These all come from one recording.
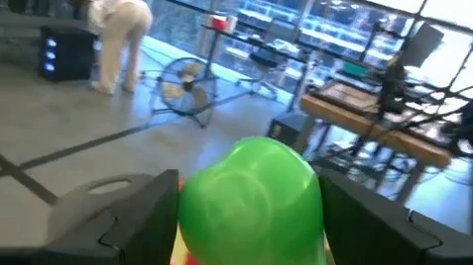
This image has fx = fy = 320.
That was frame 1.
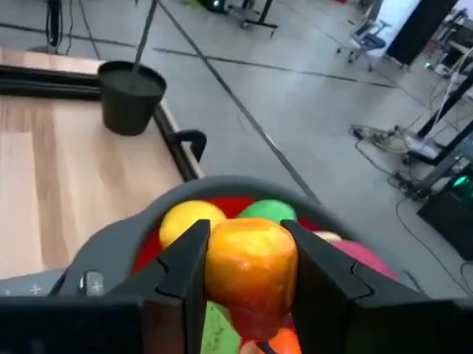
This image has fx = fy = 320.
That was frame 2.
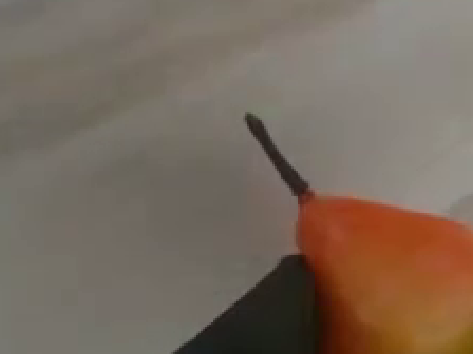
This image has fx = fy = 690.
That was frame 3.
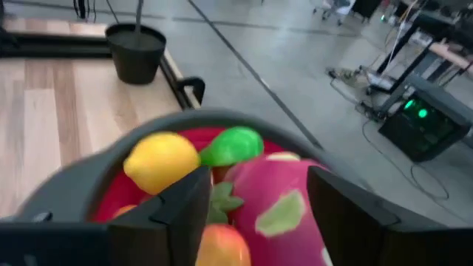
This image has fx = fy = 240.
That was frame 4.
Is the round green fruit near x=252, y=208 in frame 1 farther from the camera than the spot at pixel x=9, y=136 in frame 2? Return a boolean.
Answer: false
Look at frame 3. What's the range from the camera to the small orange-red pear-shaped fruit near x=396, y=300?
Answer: around 0.1 m
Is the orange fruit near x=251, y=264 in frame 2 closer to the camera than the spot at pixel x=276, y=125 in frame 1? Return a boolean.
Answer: true
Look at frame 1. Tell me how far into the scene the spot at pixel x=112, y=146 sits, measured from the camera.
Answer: around 2.3 m
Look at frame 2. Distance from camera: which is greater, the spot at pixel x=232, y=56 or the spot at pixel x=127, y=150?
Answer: the spot at pixel x=232, y=56
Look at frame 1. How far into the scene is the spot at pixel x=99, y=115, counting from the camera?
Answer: around 2.6 m
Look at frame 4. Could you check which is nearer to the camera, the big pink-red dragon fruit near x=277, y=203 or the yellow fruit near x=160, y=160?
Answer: the big pink-red dragon fruit
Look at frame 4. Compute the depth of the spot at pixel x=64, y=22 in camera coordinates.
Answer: around 0.6 m
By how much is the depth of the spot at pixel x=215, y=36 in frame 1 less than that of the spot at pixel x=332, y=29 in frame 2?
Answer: 1.8 m
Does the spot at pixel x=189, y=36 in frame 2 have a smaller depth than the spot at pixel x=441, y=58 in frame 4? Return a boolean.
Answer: false
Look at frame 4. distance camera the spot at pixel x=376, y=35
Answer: around 5.1 m
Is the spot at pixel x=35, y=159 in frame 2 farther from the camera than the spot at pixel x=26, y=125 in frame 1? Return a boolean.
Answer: false
